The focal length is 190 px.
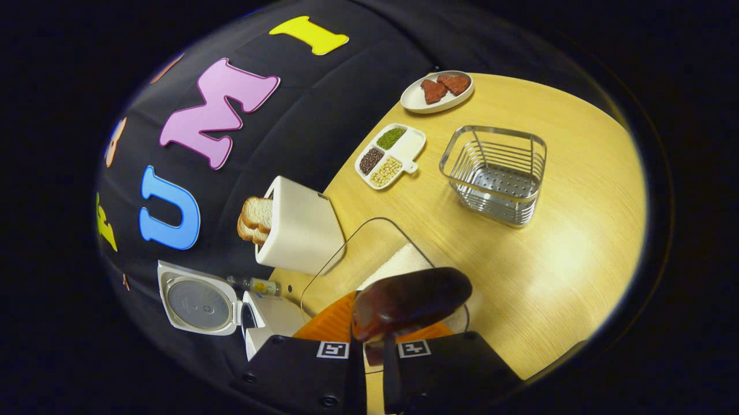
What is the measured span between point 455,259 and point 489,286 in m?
0.063

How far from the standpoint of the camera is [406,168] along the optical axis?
31.1 cm

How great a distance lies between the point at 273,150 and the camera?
1.569 feet

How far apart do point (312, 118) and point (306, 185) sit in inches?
10.14

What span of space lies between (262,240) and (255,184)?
0.305m

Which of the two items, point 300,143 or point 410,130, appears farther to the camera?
point 300,143

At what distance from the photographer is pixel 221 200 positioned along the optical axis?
45.1cm

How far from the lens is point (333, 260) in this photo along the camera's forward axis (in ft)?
1.213

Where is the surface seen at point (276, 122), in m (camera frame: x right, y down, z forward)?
(-0.284, -0.306, 0.436)

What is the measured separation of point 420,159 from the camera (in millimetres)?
316

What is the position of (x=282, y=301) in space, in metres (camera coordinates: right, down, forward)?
(-0.206, 0.235, 0.344)

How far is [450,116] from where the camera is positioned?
296 mm

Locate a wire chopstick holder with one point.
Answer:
(496, 173)

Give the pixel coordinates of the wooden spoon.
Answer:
(407, 300)

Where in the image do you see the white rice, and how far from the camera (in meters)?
(398, 265), 0.270 meters

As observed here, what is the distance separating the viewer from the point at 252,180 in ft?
1.605

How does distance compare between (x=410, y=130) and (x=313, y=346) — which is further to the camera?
(x=410, y=130)

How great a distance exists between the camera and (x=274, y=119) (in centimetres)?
42.6

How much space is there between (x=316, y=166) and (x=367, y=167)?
0.253 m
